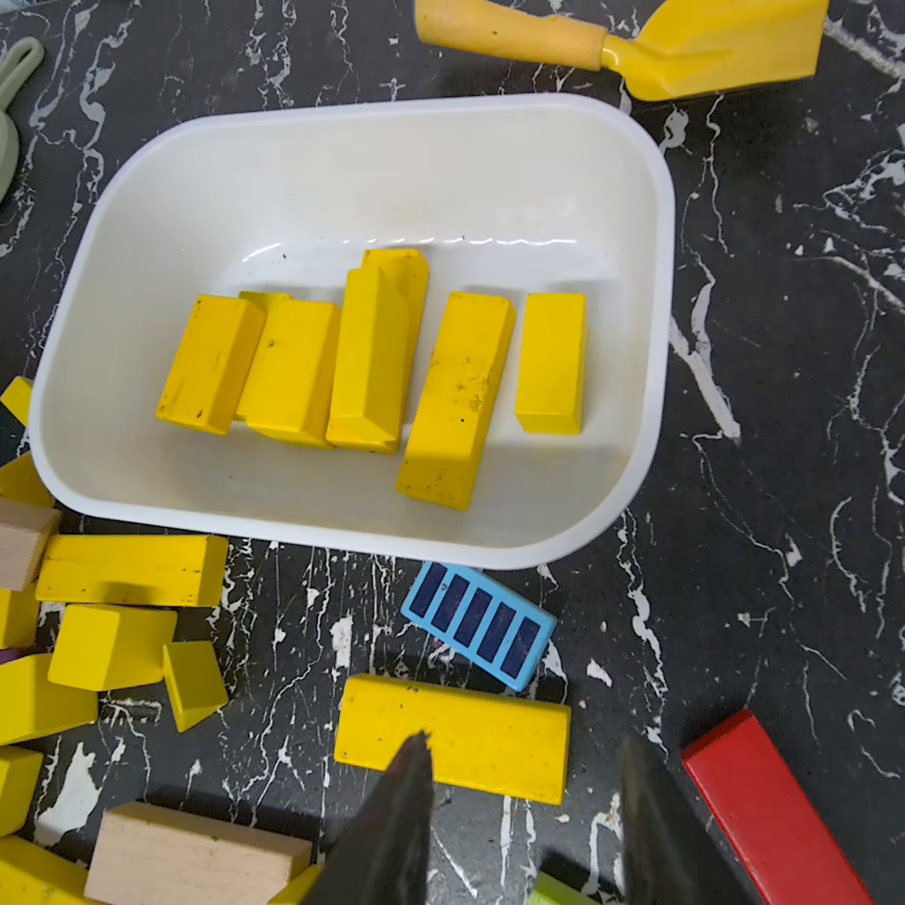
Scanning the photo from the right edge inward, does the yellow bar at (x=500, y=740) show up earlier than the red block at (x=782, y=840)?
no
Is the x-value of the little light-blue striped block at (x=469, y=612) larger than that of the red block at (x=782, y=840) in the image?
no
If a gripper is opened to exactly fit the yellow bar and then used on the white tub at (x=526, y=187), would the opening be too narrow or too wide?
too narrow
